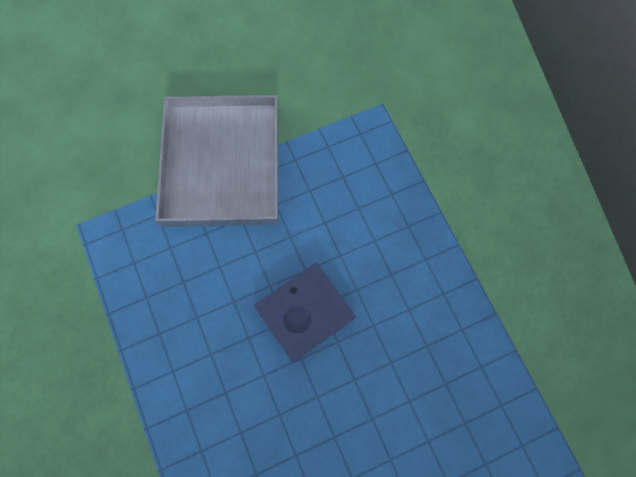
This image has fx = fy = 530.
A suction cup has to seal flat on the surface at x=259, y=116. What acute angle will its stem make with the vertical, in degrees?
Roughly 0°.

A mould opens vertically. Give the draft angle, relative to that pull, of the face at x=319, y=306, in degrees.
Roughly 90°.

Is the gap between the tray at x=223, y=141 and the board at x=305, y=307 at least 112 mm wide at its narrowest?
Nope.

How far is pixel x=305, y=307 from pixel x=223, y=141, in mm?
Roughly 229 mm.

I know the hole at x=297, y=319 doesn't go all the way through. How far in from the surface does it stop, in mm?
Roughly 6 mm.

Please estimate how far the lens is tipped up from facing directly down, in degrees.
Roughly 17°.

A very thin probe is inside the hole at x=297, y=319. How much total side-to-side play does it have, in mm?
Roughly 30 mm.

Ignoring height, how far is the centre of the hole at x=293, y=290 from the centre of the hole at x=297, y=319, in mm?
Roughly 32 mm.

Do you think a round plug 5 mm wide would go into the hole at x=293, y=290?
Yep.

